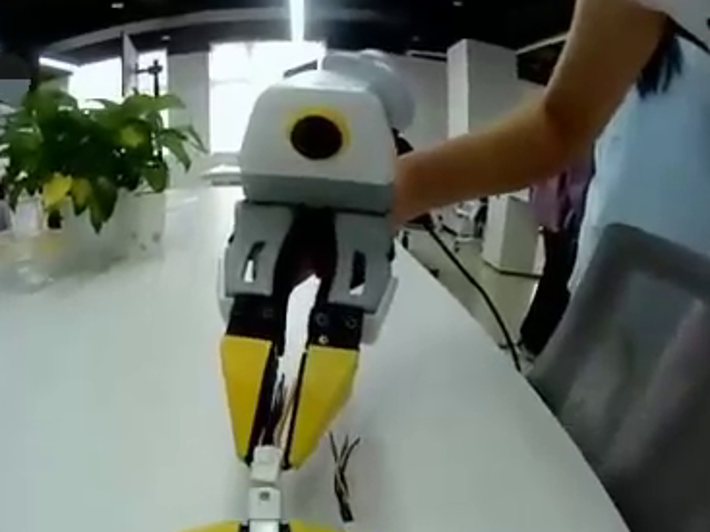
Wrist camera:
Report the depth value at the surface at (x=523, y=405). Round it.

It's about 0.31 m away.

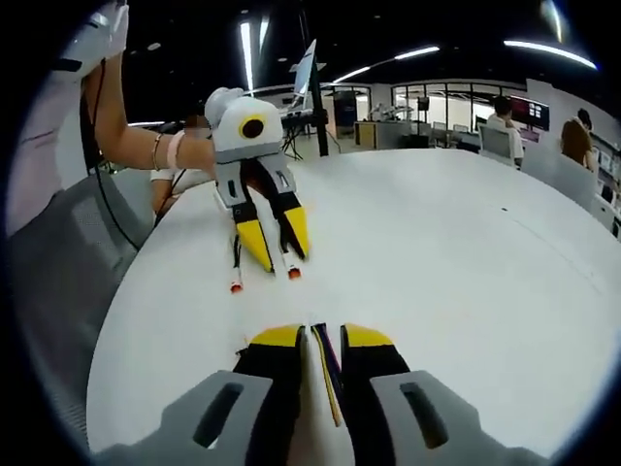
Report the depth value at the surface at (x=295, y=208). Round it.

It's about 0.20 m away.

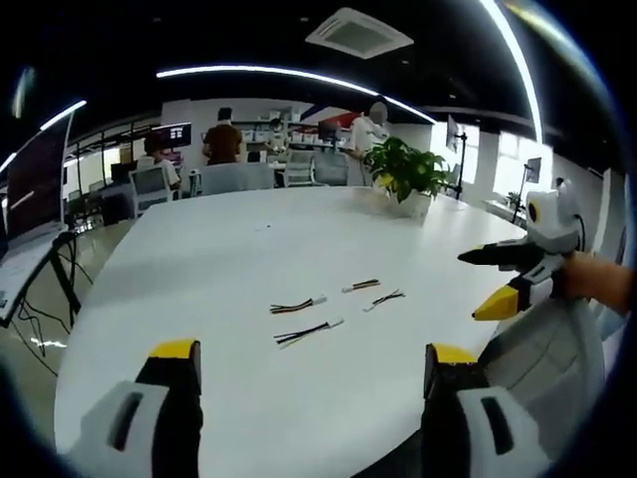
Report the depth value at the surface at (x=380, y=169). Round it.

It's about 0.80 m away.

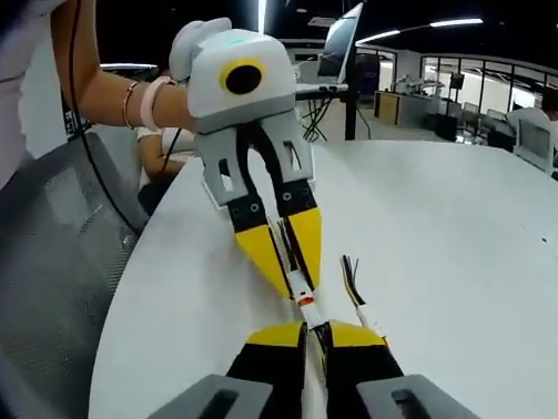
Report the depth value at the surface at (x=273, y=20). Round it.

It's about 4.14 m away.

